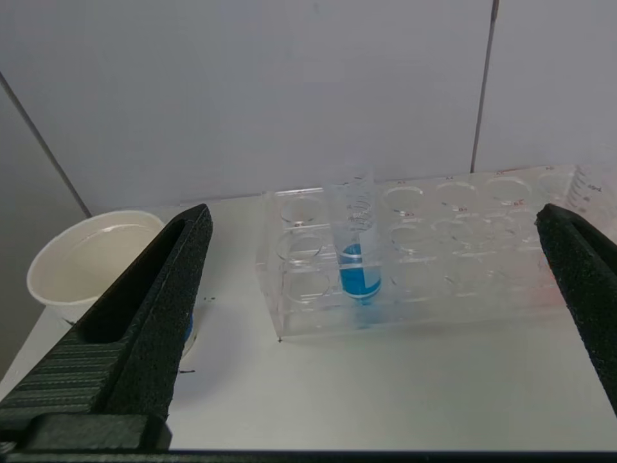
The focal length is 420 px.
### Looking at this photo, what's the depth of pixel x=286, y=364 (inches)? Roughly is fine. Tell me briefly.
12 inches or so.

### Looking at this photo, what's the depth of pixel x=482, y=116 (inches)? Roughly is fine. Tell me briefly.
15 inches or so.

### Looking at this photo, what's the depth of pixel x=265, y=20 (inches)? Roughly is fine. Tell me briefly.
13 inches or so.

